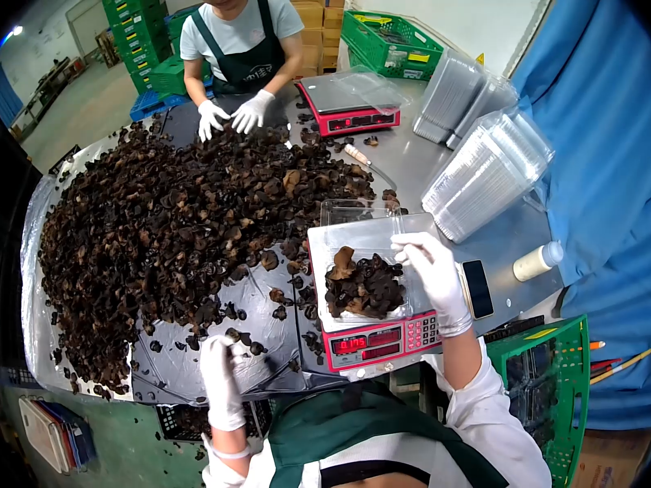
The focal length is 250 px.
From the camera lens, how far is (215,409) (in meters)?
0.299

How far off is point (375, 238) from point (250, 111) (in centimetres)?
60.3

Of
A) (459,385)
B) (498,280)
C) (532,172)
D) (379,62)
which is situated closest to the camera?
(459,385)

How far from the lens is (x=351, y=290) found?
1.476 feet

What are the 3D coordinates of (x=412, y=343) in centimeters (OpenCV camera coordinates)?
(19.2, 21.8, 49.8)

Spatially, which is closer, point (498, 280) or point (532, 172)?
point (532, 172)

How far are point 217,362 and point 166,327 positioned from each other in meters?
0.319

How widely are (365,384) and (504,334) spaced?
0.440 m

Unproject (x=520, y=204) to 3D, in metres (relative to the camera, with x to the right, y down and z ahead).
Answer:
(0.797, -0.166, 0.792)

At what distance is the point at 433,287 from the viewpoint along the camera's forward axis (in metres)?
0.306

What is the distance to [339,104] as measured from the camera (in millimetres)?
710

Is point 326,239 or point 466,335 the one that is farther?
point 326,239

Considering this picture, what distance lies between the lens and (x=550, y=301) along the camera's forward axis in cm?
82.7

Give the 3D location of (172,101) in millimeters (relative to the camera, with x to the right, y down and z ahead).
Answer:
(-1595, -1497, 1949)

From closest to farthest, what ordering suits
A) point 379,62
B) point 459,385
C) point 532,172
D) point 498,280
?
point 459,385 → point 532,172 → point 498,280 → point 379,62

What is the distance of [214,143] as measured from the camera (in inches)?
27.75

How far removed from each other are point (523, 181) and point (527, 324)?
511mm

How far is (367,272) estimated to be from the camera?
455 mm

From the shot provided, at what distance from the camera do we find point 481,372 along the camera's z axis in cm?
29.6

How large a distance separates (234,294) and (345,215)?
0.344 meters

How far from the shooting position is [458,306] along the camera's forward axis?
0.978 ft

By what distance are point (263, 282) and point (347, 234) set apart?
23.2 centimetres

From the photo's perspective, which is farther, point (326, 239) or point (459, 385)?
point (326, 239)
